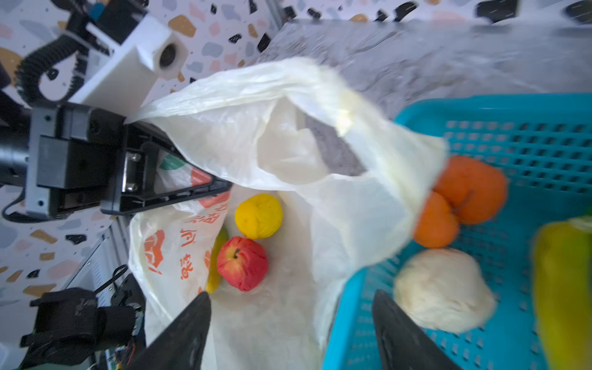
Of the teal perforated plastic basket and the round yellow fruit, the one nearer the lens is the teal perforated plastic basket.
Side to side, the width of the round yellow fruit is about seven centimetres.
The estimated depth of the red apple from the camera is twenty-eight centimetres.
